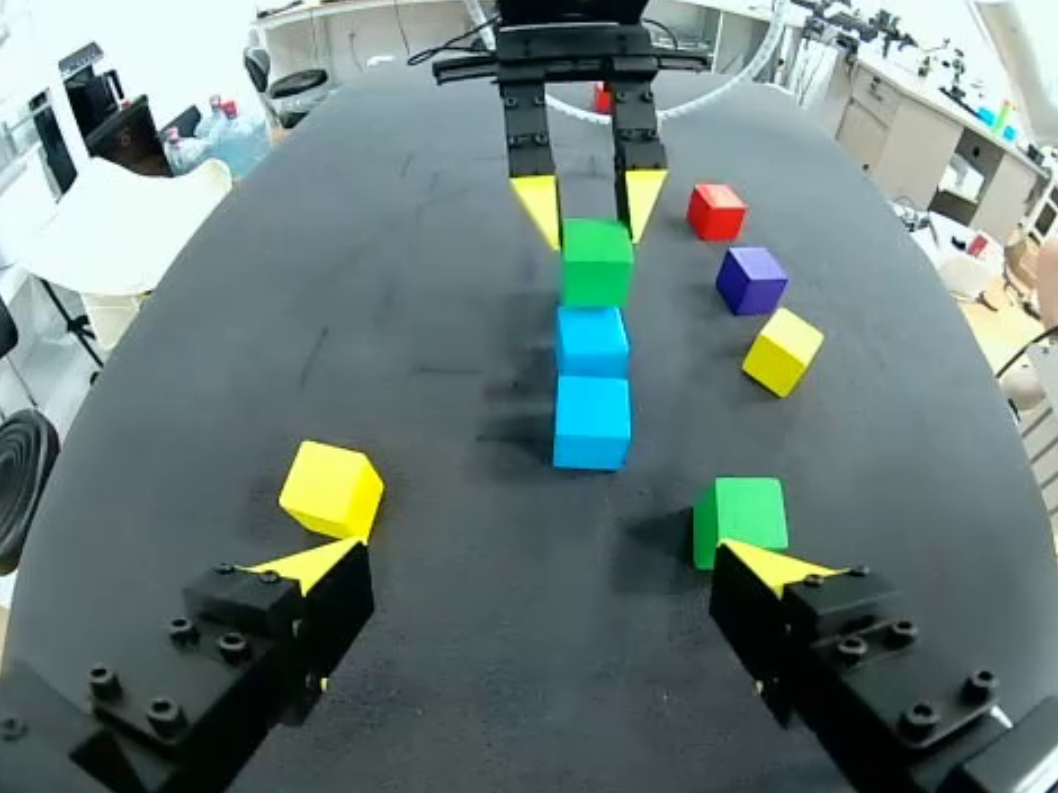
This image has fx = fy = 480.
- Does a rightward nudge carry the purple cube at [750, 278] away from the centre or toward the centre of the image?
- Away from the centre.
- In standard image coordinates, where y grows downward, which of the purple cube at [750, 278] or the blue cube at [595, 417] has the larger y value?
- The blue cube.
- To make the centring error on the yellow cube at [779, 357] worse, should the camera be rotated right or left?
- Left.
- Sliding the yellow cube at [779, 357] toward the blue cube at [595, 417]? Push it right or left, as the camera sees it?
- Left.
